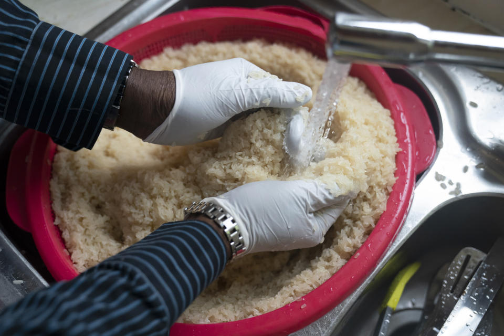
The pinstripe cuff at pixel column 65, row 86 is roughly 0.10 m across.
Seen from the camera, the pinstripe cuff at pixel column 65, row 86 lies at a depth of 0.55 m.
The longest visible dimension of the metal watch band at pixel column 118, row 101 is 0.07 m.
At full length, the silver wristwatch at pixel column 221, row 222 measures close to 0.07 m.
